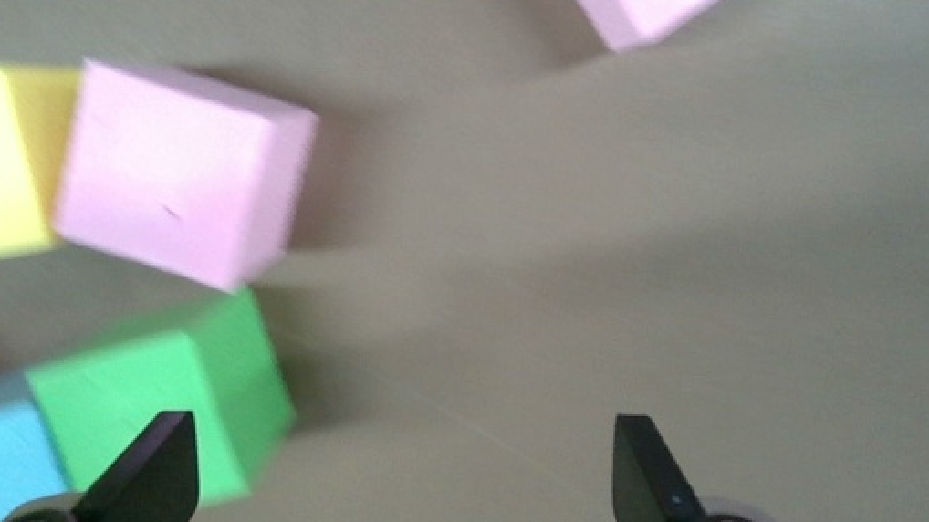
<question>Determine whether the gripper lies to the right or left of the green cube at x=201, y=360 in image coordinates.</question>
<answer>Right</answer>
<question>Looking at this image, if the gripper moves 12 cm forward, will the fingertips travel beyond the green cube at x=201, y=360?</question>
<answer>Yes</answer>
